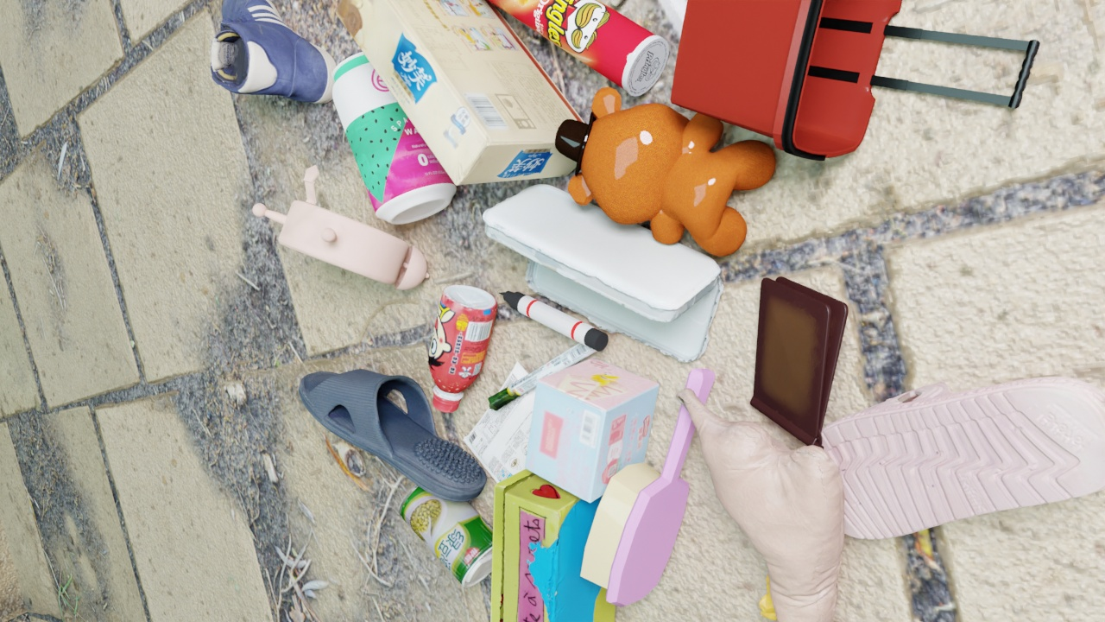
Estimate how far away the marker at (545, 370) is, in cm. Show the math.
Edges: (489, 406), (590, 347)
Actual span across the view ~ 11.6 cm
Span in the image = sqrt((590 - 489)**2 + (406 - 347)**2) = 117 px
Focal length ~ 790 px
Distance from the camera = focal length * actual span / span in the image = 790 * 11.6 / 117 = 78.3 cm
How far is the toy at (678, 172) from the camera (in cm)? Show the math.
Edges: (555, 137), (745, 223)
Actual span across the view ~ 17.0 cm
Span in the image = sqrt((745 - 555)**2 + (223 - 137)**2) = 209 px
Distance from the camera = focal length * actual span / span in the image = 790 * 17.0 / 209 = 64.3 cm
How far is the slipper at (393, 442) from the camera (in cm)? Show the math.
Edges: (305, 375), (485, 485)
Actual span across the view ~ 24.2 cm
Span in the image = sqrt((485 - 305)**2 + (485 - 375)**2) = 211 px
Distance from the camera = focal length * actual span / span in the image = 790 * 24.2 / 211 = 90.6 cm
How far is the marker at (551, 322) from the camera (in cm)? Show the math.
Edges: (501, 295), (607, 344)
Actual span across the view ~ 11.5 cm
Span in the image = sqrt((607 - 501)**2 + (344 - 295)**2) = 117 px
Distance from the camera = focal length * actual span / span in the image = 790 * 11.5 / 117 = 77.6 cm
